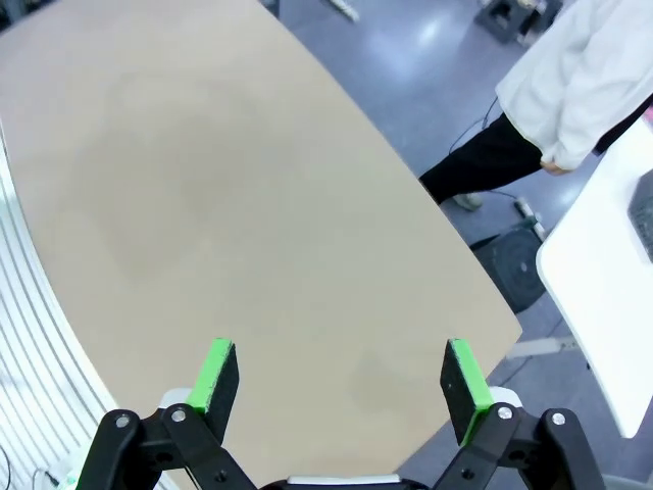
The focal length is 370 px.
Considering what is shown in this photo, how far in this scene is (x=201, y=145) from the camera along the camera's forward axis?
0.548 m

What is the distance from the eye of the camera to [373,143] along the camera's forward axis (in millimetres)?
631

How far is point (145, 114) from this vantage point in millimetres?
538

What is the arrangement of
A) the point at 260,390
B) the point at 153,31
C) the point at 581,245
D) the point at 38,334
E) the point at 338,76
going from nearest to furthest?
the point at 260,390, the point at 38,334, the point at 153,31, the point at 581,245, the point at 338,76

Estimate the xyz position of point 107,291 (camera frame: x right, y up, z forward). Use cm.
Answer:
(-30.9, -5.2, 45.2)

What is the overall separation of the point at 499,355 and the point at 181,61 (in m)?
0.782

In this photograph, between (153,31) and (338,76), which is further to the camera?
(338,76)

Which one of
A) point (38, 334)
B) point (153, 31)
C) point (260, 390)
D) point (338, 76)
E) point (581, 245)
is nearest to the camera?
point (260, 390)

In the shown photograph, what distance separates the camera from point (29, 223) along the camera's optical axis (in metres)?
0.439

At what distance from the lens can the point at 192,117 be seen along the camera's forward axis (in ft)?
1.826

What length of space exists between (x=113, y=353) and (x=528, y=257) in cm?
133.7

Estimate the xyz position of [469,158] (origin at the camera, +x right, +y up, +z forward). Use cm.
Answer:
(48.4, 32.5, 116.9)

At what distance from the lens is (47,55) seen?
517 millimetres

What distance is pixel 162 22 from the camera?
60.0cm

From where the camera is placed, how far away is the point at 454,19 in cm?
232.3

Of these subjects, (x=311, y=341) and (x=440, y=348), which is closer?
(x=311, y=341)

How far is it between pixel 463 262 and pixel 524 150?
606 millimetres

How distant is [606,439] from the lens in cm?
162.1

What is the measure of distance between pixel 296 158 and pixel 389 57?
1773mm

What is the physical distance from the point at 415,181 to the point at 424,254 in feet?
0.444

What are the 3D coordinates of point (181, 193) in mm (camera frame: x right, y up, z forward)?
(-220, 91, 519)

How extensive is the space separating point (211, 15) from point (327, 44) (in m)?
1.459

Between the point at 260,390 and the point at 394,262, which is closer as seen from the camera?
the point at 260,390
